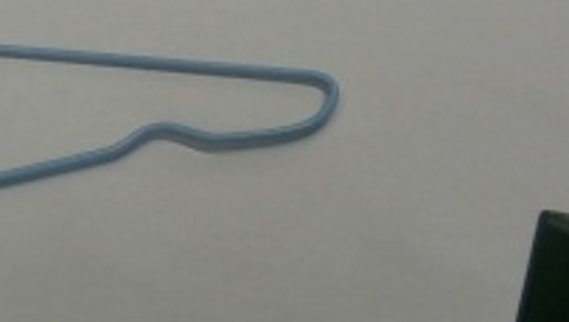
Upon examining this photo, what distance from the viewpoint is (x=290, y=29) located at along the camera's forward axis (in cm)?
27.4

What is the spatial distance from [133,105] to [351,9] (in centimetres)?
10.7

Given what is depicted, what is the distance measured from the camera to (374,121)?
245 millimetres

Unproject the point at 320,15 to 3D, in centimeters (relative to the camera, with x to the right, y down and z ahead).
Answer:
(1.4, -6.3, 28.0)

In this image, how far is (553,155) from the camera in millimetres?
240

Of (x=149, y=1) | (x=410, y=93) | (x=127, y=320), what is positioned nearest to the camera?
(x=127, y=320)

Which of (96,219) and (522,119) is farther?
(522,119)

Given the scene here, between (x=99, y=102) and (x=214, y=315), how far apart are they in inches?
4.11

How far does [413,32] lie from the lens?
276 mm

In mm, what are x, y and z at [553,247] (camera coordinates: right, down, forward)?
(37, 12, 94)

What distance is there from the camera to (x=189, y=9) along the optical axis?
27.9cm

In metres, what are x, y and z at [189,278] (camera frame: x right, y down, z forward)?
(-0.032, 0.039, 0.199)

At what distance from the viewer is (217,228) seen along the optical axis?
212mm

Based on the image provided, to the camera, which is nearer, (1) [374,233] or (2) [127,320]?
(2) [127,320]

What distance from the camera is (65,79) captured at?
9.83 inches

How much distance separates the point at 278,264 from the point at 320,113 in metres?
0.067

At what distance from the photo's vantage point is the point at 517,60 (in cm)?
26.9

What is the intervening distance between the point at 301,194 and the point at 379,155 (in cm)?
3.4

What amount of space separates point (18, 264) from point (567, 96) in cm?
21.4

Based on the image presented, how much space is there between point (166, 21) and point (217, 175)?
88mm

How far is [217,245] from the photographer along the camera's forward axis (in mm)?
208

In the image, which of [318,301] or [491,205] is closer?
[318,301]

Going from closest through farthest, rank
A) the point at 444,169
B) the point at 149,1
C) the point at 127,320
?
the point at 127,320 → the point at 444,169 → the point at 149,1
